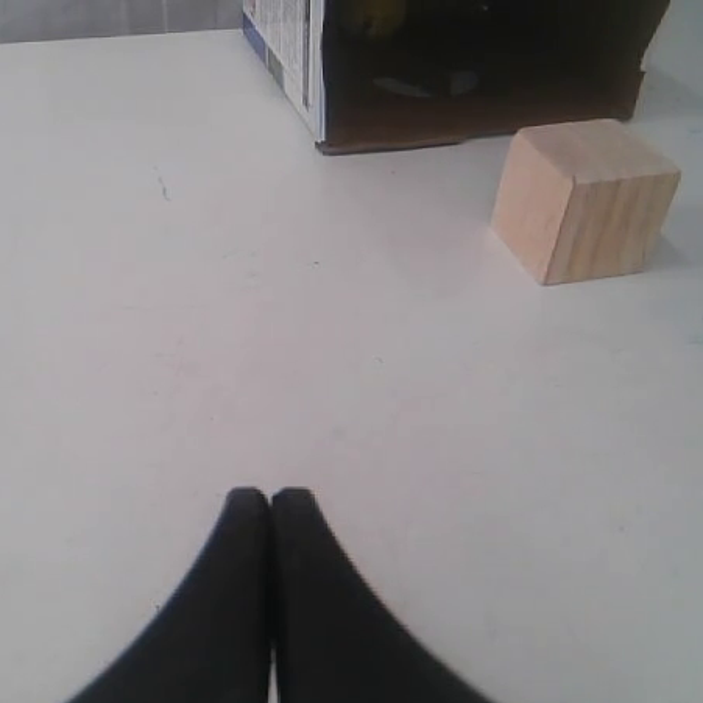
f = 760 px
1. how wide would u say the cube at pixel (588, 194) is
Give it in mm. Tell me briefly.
97 millimeters
